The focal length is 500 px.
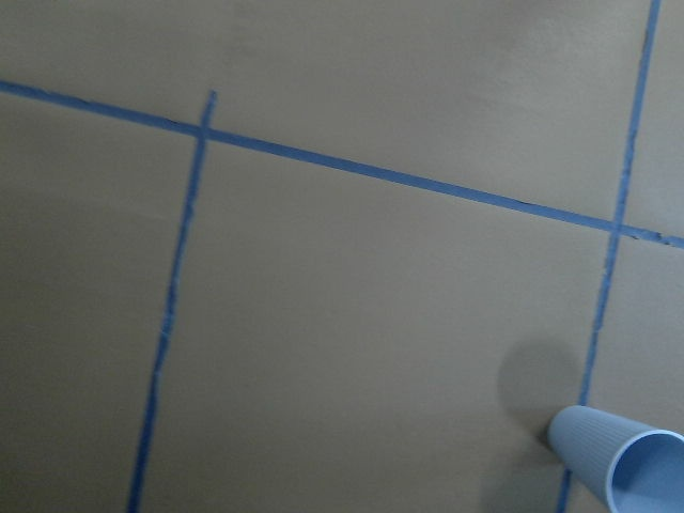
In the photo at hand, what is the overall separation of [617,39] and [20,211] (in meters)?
0.573

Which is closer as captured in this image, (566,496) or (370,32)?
(370,32)

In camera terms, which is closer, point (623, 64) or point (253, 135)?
point (253, 135)

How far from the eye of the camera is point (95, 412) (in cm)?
43.3

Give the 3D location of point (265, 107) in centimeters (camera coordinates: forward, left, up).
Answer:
(44.5, 6.9, 13.6)

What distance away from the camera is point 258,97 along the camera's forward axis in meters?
0.444

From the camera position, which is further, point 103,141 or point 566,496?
point 566,496

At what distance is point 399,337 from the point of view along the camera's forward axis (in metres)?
0.463

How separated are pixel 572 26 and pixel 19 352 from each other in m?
0.586

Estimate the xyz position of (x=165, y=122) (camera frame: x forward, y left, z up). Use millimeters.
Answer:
(436, 155, 120)

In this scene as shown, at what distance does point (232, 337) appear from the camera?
0.445m

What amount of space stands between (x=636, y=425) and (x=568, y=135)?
267mm

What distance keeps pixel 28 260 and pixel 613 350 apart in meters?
0.546

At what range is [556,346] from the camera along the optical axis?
1.577ft

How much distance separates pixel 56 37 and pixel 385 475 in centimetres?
48.5

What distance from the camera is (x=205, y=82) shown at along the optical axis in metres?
0.439

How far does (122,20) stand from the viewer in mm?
430

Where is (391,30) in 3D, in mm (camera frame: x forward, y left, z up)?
(457, -45, 211)

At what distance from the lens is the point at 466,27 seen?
18.30 inches

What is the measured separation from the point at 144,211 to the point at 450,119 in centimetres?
28.9

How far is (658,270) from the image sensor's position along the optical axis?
49.2 centimetres
